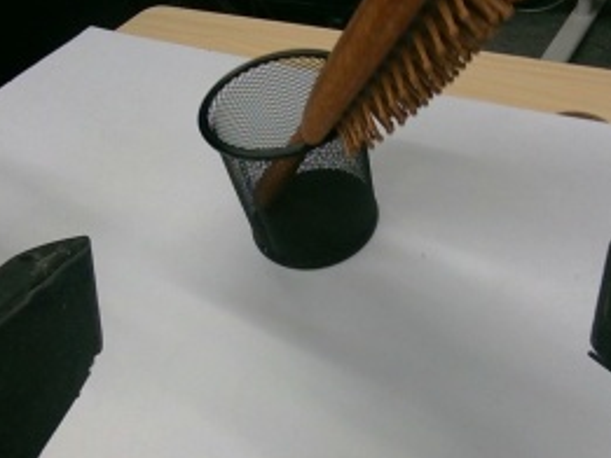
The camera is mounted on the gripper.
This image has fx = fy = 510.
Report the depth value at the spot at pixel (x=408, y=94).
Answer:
186 mm
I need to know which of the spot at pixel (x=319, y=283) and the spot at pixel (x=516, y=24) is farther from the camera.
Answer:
the spot at pixel (x=516, y=24)
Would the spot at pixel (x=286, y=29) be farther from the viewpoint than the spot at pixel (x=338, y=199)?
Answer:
yes
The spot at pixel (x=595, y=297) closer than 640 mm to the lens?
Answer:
yes
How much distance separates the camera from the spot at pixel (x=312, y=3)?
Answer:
1660 mm
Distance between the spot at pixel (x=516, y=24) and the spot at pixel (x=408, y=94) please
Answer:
1652 mm
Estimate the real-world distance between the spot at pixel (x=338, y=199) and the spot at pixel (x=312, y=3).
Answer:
1564 mm
